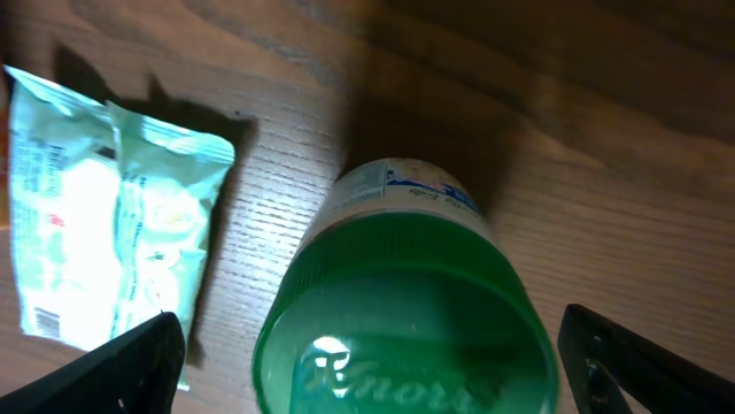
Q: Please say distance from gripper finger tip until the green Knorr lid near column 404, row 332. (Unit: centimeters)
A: The gap from the gripper tips to the green Knorr lid near column 404, row 332 is around 2.5 cm.
